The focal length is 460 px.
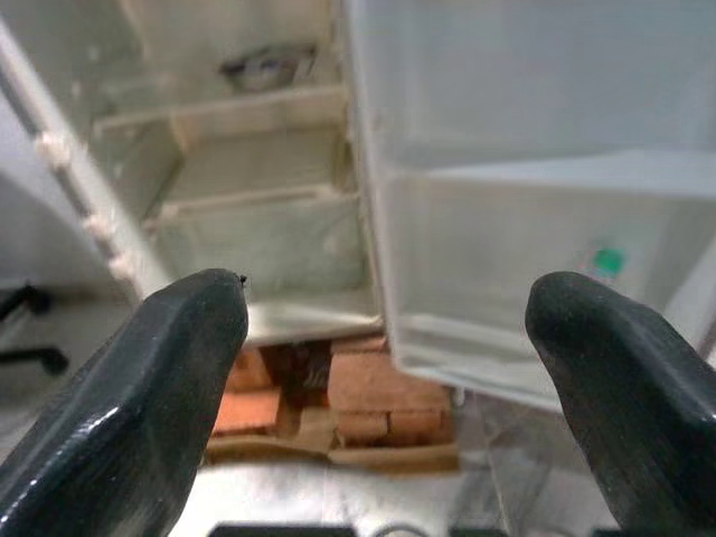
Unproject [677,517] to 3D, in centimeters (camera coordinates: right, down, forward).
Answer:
(4.2, 3.3, 6.1)

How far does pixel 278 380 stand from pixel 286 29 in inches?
28.27

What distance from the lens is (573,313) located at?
86 mm

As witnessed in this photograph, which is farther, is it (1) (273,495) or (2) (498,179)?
(1) (273,495)

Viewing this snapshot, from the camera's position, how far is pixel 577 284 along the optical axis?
9.0 cm

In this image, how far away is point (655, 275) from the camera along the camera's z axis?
1.602 ft

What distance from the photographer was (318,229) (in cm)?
84.3

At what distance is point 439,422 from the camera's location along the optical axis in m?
0.854

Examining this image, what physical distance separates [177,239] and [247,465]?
0.485 m

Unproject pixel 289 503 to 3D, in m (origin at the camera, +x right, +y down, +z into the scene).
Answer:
(-0.139, 0.452, 0.878)

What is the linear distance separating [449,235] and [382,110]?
0.543 feet

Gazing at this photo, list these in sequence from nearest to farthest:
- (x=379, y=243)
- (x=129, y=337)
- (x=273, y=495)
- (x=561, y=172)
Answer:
(x=129, y=337), (x=561, y=172), (x=379, y=243), (x=273, y=495)

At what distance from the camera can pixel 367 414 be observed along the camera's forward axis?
856mm

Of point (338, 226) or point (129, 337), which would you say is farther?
point (338, 226)

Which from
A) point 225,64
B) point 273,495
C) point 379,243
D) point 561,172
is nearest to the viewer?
point 561,172

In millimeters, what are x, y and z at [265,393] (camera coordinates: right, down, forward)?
(-208, 269, 991)

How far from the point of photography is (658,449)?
0.207 feet

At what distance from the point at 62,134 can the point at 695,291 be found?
804mm

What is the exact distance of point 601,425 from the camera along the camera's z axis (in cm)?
7.7

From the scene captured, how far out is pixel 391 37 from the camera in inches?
17.15

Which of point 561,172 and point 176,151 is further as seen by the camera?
point 176,151

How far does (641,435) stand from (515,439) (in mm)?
944

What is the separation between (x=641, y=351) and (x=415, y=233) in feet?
1.626
